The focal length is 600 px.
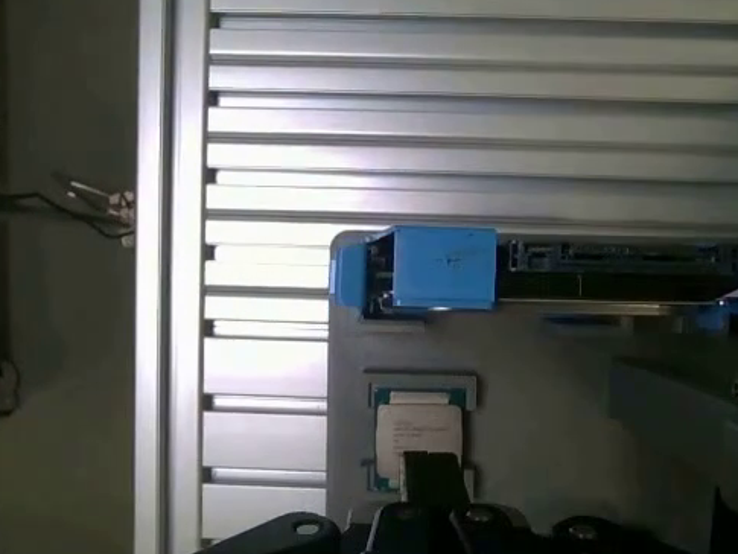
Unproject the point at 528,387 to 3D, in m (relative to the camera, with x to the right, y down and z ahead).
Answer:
(0.082, 0.056, 0.303)

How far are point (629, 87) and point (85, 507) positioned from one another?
122.8cm

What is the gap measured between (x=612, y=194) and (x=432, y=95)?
0.348 ft

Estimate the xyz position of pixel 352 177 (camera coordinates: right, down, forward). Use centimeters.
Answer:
(-0.9, -5.2, 31.5)

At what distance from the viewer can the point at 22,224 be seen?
1163 millimetres

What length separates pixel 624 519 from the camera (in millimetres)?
301

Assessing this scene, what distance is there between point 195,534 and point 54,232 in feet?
3.314

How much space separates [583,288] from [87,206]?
3.711ft

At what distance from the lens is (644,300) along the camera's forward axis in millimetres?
155

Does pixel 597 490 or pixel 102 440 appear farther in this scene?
pixel 102 440

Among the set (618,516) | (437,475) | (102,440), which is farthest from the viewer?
(102,440)

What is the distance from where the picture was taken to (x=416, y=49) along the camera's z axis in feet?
1.027

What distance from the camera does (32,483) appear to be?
1166 millimetres

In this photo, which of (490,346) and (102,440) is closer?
(490,346)

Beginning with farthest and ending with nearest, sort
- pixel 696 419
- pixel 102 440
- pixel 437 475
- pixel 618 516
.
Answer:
1. pixel 102 440
2. pixel 618 516
3. pixel 696 419
4. pixel 437 475

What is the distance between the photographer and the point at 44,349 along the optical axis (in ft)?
3.813

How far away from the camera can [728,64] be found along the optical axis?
305 mm

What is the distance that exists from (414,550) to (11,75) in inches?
51.60

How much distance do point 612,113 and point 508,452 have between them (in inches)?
7.18

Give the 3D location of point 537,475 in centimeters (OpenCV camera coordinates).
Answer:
(8.7, 10.3, 30.3)

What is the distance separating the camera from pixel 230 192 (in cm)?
31.8

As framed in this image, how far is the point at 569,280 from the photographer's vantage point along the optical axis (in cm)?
15.6
